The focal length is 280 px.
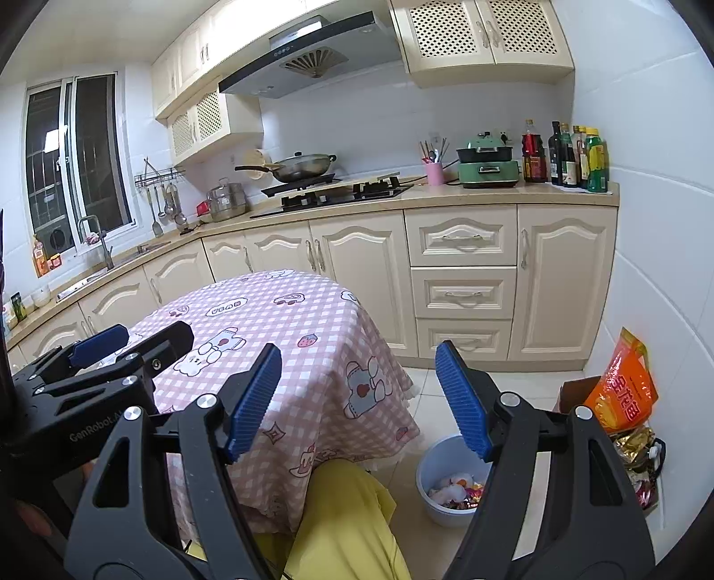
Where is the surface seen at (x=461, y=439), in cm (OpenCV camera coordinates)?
(27.4, 44.1, 60.7)

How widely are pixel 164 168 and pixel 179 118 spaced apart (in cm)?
41.1

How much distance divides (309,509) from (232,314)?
0.380 metres

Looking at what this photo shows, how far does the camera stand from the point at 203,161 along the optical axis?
1.907 metres

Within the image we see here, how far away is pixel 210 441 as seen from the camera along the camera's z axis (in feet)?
0.202

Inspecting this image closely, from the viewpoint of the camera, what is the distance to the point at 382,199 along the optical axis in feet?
3.379

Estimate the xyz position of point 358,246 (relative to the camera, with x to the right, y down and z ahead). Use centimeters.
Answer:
(-0.3, -11.1, 108.4)

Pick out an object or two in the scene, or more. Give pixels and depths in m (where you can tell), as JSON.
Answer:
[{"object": "orange bag", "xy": [625, 393]}, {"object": "pink checked tablecloth", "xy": [276, 321], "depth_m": 0.444}]

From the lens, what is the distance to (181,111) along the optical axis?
1.470 m

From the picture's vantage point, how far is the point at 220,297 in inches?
23.31

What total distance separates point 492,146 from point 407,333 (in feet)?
2.758

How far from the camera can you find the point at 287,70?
113.3 cm

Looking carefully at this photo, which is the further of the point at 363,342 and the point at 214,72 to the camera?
the point at 214,72

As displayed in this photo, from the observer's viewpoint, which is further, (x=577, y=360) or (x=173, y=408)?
(x=577, y=360)

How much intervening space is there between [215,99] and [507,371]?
2.243 meters

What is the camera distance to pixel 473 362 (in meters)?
1.104

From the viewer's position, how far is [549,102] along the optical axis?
37.09 inches

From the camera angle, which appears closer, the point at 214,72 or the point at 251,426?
the point at 251,426
